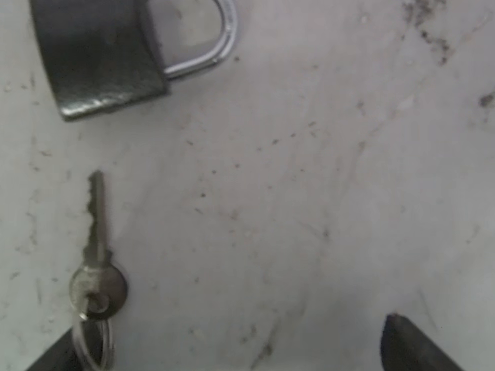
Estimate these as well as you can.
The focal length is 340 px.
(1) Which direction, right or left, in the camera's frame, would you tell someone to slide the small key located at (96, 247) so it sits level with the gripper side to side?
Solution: right
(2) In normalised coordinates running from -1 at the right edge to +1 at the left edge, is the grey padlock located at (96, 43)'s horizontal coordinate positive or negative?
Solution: positive
